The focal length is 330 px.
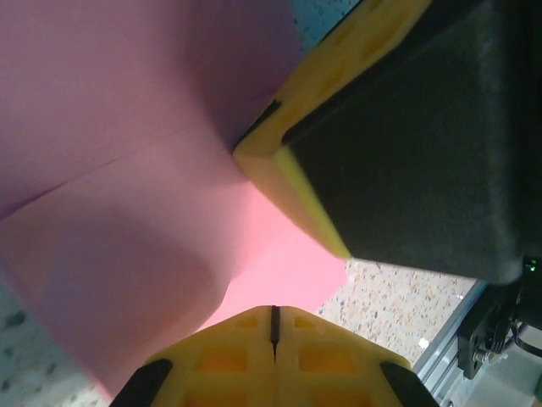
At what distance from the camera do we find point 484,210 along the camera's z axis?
0.053 metres

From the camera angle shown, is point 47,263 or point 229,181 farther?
point 229,181

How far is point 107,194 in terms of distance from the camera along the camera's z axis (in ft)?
0.255

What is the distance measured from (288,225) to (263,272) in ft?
0.061

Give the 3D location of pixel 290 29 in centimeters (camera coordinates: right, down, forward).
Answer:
(0.6, -5.2, 9.8)

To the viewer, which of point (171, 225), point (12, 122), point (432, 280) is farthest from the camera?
point (432, 280)

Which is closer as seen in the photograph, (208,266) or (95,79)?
(95,79)

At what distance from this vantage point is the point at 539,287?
283 mm

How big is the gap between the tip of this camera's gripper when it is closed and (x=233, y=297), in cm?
2.2

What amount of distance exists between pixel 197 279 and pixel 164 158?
3.8cm

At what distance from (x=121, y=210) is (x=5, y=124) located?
1.12 inches

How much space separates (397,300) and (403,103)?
6.49 inches

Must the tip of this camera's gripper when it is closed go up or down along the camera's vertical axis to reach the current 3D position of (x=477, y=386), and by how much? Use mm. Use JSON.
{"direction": "down", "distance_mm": 153}

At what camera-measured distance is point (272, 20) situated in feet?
0.307

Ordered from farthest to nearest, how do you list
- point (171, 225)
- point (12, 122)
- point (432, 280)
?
point (432, 280), point (171, 225), point (12, 122)

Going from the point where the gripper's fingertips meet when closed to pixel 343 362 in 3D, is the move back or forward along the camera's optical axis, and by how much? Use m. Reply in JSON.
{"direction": "back", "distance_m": 0.023}

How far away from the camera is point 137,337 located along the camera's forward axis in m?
0.091

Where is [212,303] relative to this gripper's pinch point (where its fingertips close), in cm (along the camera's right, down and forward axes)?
(-2.0, -0.2, 1.2)

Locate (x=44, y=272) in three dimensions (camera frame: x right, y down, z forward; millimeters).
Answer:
(-51, 16, 73)

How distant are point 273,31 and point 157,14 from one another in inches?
1.32

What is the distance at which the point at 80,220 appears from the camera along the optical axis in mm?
75

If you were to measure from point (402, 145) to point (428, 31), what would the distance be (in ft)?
0.051

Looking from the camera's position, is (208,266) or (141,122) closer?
(141,122)

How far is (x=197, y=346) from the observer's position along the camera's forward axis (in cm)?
6.8

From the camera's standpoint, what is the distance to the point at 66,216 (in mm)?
73

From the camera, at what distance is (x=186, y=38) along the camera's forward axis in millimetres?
80

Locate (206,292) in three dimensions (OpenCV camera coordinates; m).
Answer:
(-0.020, 0.028, 0.102)
